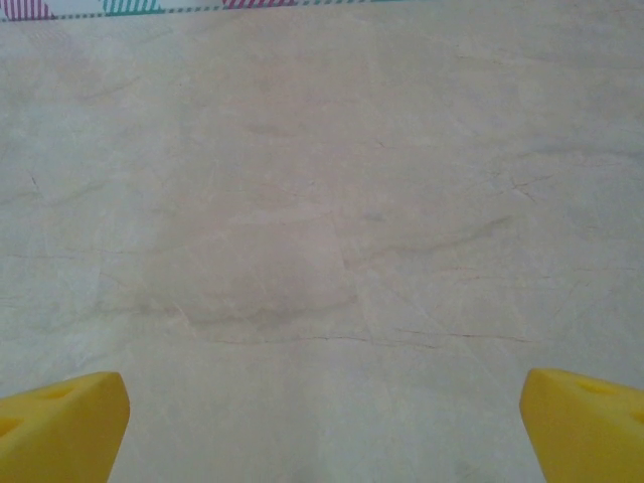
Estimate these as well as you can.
Depth-wise, which is further back, the point at (484, 197) or the point at (83, 435)?
Answer: the point at (484, 197)
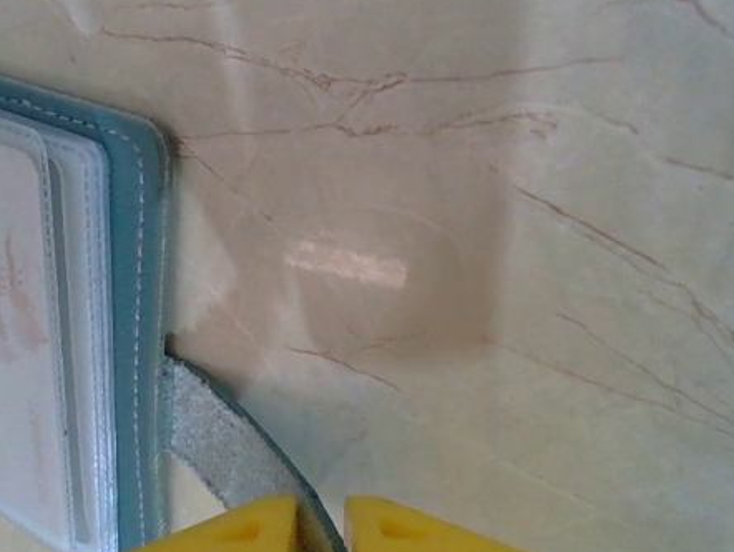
Depth-wise, which is further back, the point at (57, 265) or the point at (5, 458)?
Answer: the point at (5, 458)
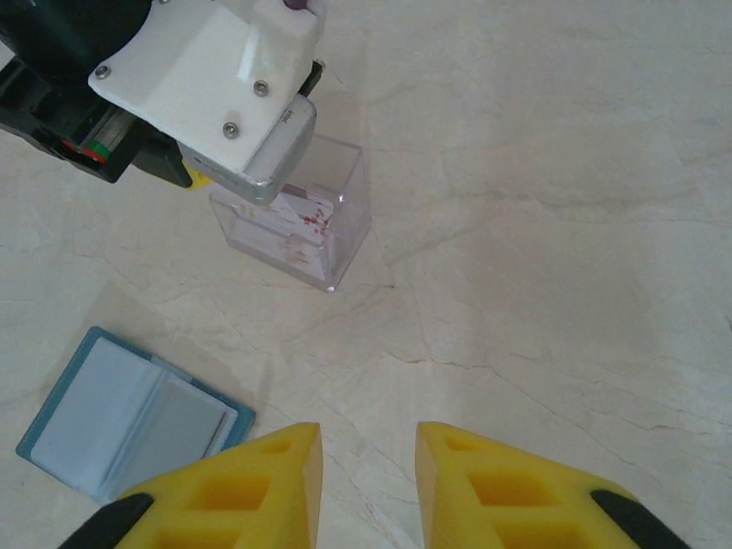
Depth-wise, which is further back, the point at (62, 230) or the point at (308, 227)?
Answer: the point at (62, 230)
